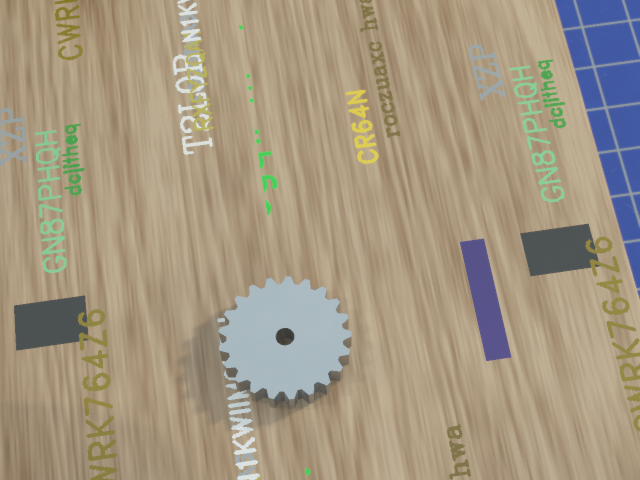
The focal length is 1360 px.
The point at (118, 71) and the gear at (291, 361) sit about 16.5 cm from each other.
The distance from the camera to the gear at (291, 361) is 53.2 cm.
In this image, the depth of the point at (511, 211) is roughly 57.2 cm.
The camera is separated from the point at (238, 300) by 54.4 cm.
